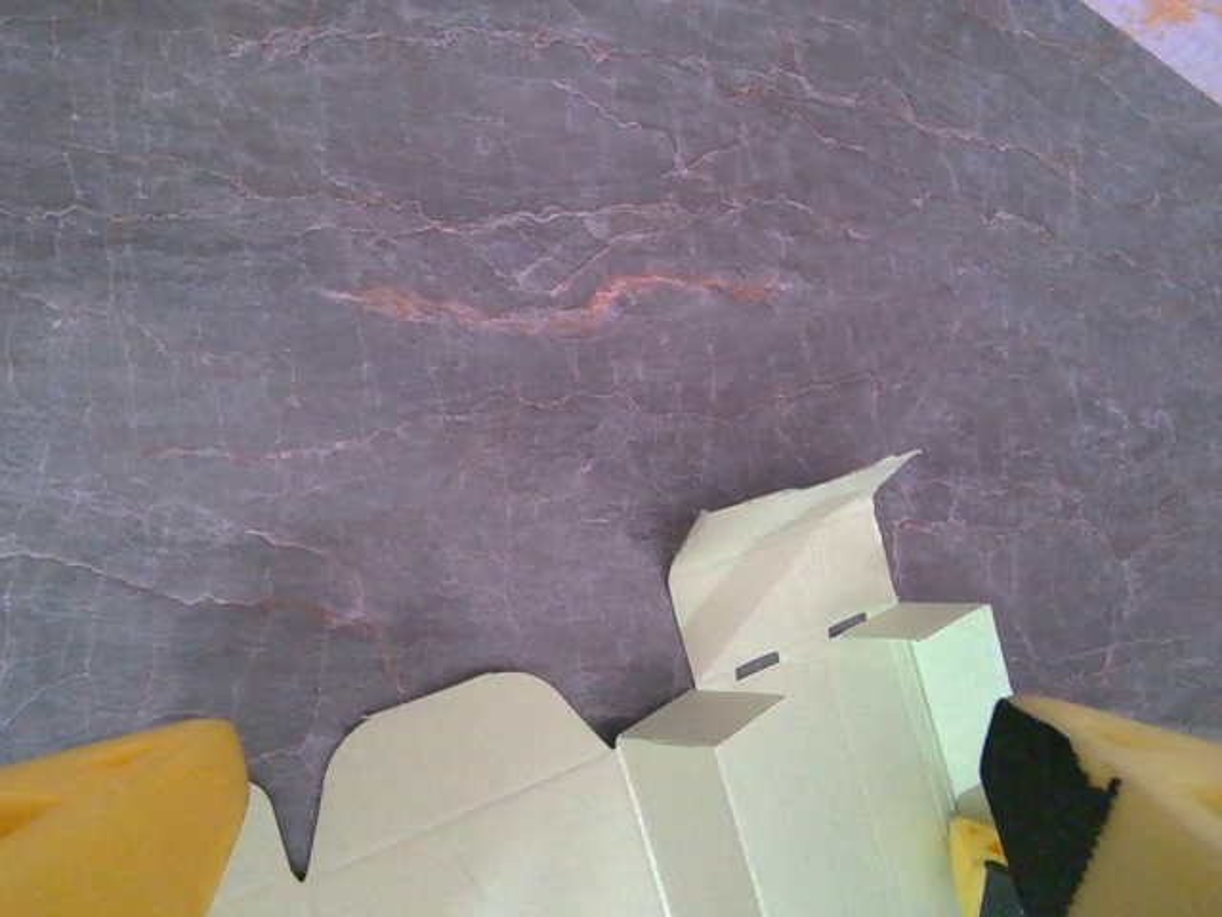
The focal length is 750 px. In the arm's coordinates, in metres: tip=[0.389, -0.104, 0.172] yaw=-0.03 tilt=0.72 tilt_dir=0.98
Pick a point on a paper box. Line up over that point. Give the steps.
Paper box: at (697, 807)
Going straight down, the gripper lands at: (404, 639)
Error right in the picture ≈ 0.090 m
Error up in the picture ≈ -0.055 m
Picture right, in the arm's axes = (cos(yaw), sin(yaw)) = (cos(-0.03), sin(-0.03)) = (1.000, -0.030)
Picture up, in the arm's axes = (-sin(yaw), cos(yaw)) = (0.030, 1.000)
Move = error right * picture right + error up * picture up = 0.090 * (1.000, -0.030) + (-0.055) * (0.030, 1.000) = (0.088, -0.058) m
Goal = tip + move = (0.389, -0.104) + (0.088, -0.058) = (0.477, -0.162) m
Length of the move = sqrt(0.088^2 + (-0.058)^2) = 0.105 m
Lined up already (within 0.02 m)? 0.105 >= 0.02, so no
